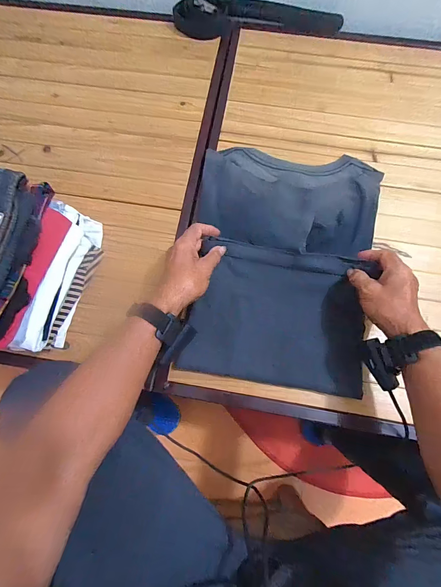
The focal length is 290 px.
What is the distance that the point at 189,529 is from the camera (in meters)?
0.385

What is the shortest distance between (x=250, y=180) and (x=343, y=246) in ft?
0.662

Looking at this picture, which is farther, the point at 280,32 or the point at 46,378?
the point at 280,32

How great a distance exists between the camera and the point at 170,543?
37.4 centimetres

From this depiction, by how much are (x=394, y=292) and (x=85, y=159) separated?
0.580m

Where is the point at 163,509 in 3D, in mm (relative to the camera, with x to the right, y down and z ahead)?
(-76, 288, 393)

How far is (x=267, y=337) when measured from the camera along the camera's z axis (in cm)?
47.1

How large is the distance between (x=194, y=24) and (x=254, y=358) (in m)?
0.714

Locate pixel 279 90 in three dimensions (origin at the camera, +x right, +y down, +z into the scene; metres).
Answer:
(0.122, -0.417, 0.607)

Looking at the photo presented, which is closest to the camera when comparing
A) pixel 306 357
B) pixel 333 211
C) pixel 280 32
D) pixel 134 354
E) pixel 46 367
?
pixel 134 354

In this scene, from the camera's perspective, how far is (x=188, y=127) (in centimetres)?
58.8

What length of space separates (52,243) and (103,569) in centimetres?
41.6

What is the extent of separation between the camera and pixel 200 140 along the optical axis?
1.895ft

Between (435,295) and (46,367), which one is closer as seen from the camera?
(46,367)

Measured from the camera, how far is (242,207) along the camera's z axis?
0.525 metres

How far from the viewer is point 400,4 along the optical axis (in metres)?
0.765

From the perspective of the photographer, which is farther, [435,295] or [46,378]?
[435,295]

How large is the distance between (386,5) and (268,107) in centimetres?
53.3

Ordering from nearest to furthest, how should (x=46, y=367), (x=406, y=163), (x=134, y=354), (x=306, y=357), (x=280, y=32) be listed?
(x=134, y=354) → (x=46, y=367) → (x=306, y=357) → (x=406, y=163) → (x=280, y=32)

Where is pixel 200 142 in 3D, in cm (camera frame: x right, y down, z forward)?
(-4.0, -29.6, 57.7)

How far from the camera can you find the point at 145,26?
0.668 metres

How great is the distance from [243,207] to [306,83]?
0.320 m

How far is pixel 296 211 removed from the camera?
1.695 ft
